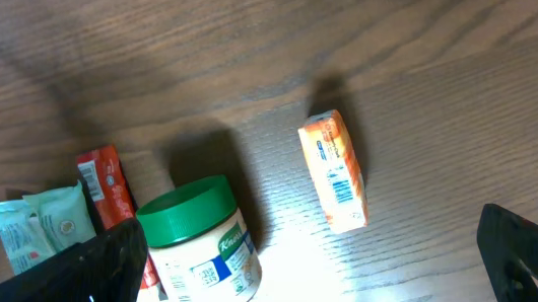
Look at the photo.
1. Identify which of the orange box seen at column 328, row 150 and the red pack seen at column 97, row 162 is farther from the gripper's fingertips.
The red pack.
2. Which side should the gripper move toward to decrease its distance from the jar seen at column 201, row 247?
Left.
3. Quick question: up or down in the image to get the gripper closer to the jar seen at column 201, row 247?
Down.
